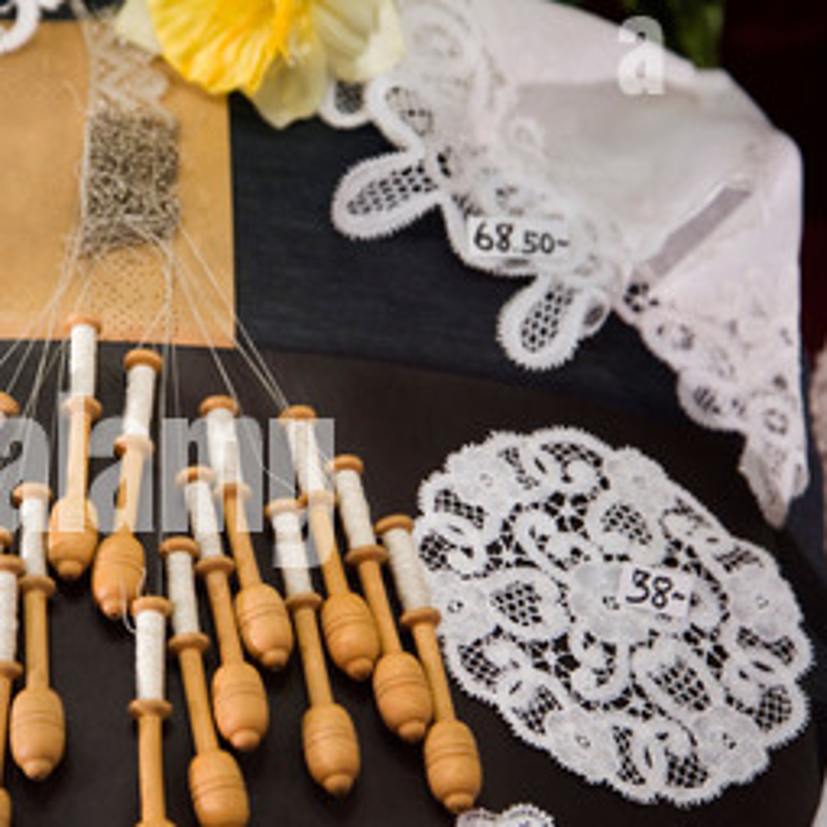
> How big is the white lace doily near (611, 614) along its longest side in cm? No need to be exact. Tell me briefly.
Roughly 14 cm at its longest.
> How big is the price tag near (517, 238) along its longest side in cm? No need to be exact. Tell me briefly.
Maybe 4 cm.
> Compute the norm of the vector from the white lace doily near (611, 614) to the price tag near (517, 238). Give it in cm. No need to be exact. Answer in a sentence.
My estimate is 15 cm.
